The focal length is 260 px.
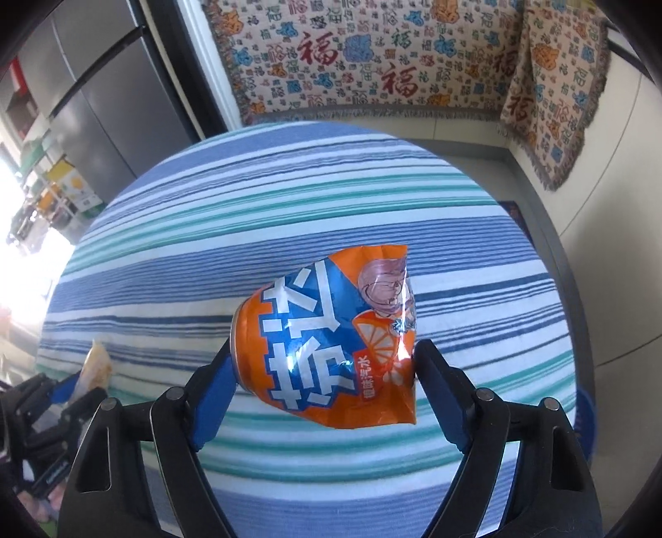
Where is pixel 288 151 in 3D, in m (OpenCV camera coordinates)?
(-0.048, -0.150, 0.283)

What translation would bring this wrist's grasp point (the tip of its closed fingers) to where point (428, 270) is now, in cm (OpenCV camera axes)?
(7.4, -4.0, 5.4)

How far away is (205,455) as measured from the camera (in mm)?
132

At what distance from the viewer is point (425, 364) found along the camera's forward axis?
0.306 ft

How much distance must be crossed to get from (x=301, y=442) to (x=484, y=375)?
0.128 meters

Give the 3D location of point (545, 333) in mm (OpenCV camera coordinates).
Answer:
(169, 45, 142)

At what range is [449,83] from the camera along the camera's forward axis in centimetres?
58.5

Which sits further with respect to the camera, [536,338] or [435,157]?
[435,157]

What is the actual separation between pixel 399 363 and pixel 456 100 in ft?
3.030

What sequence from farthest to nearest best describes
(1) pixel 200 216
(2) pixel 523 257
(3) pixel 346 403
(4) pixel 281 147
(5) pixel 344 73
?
(5) pixel 344 73 > (4) pixel 281 147 > (1) pixel 200 216 > (2) pixel 523 257 > (3) pixel 346 403

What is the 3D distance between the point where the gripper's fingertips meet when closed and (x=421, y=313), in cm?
7.5

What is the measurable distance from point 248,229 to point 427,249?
0.521 feet

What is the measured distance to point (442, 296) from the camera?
0.564ft

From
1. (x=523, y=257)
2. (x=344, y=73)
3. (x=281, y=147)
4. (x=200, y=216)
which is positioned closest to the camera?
(x=523, y=257)

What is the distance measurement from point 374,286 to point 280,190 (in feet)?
0.607

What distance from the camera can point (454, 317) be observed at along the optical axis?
0.534ft

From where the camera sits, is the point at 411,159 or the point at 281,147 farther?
the point at 281,147

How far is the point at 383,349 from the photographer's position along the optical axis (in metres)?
0.095

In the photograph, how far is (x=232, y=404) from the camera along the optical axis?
0.496 ft

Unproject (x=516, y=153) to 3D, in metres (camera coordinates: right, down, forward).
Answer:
(0.729, -0.471, 0.706)

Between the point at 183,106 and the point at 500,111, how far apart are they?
1.135 metres

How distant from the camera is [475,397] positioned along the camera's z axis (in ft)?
0.222

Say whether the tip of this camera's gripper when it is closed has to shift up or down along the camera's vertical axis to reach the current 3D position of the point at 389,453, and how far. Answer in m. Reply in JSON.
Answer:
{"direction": "down", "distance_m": 0.072}

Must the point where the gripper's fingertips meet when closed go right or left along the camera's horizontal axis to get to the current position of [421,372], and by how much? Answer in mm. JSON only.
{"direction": "right", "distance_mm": 38}

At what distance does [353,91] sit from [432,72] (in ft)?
0.889

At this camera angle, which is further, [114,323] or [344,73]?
[344,73]

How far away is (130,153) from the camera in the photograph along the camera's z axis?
0.816 metres
